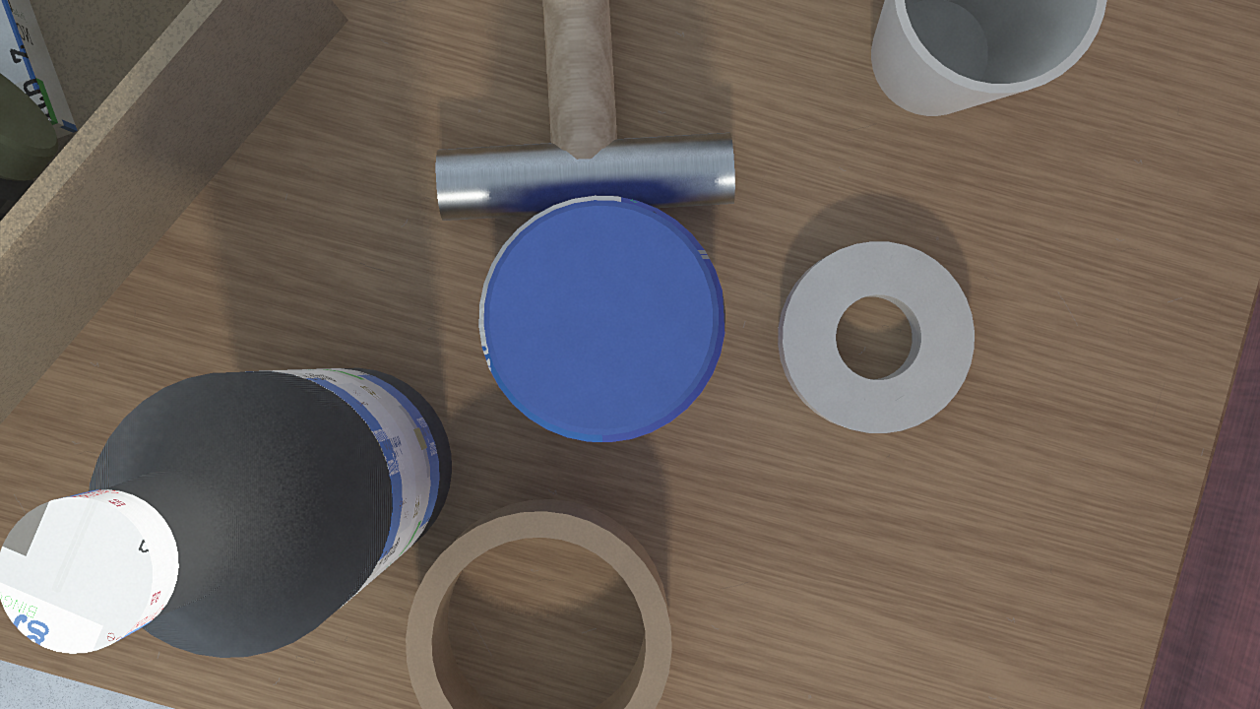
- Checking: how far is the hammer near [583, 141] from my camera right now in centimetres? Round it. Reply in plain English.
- Approximately 57 centimetres.
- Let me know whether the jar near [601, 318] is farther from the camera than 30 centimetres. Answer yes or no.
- Yes
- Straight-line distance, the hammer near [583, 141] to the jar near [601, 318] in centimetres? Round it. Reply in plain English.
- I get 10 centimetres.
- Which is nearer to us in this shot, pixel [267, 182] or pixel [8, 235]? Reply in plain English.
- Pixel [8, 235] is closest.
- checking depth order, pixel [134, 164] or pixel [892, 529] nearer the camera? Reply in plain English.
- Pixel [134, 164] sits closer.
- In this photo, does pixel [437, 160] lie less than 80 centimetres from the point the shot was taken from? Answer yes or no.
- Yes
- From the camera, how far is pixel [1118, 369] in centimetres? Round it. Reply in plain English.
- I'd say 60 centimetres.
